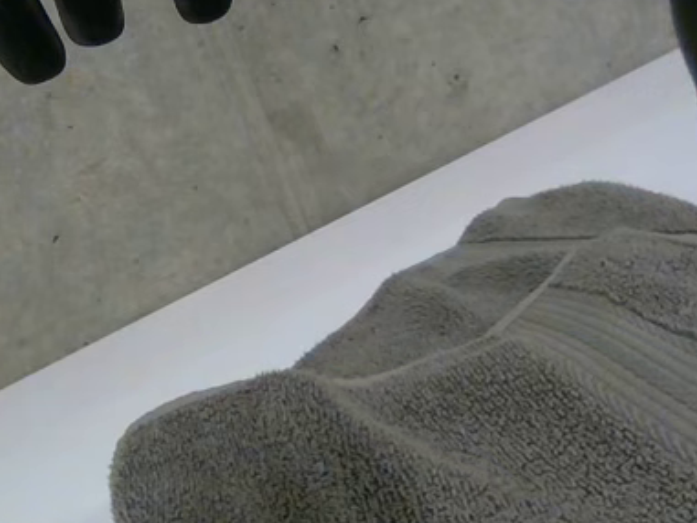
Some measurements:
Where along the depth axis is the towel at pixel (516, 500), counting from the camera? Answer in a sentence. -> The depth of the towel at pixel (516, 500) is 9 inches.
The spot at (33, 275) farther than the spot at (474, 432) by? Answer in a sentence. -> Along the optical axis, the spot at (33, 275) is offset behind the spot at (474, 432) by 13 inches.
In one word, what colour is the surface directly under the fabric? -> White
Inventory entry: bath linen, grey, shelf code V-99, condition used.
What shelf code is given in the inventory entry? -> V-99
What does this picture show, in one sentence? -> It shows a rumpled grey towel on a white surface, seen from a camera close to a gripper.
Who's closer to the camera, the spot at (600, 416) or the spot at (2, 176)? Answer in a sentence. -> Measured from the camera, the closer of the spot at (600, 416) and the spot at (2, 176) is the spot at (600, 416).
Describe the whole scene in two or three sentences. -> A crumpled grey cloth with a looped, fuzzy texture and a ribbed band lies on a smooth white surface. Beyond the straight edge of that surface is a speckled grey floor that looks like concrete. Dark finger-like tips, probably part of the gripper, poke in at the top of the view.
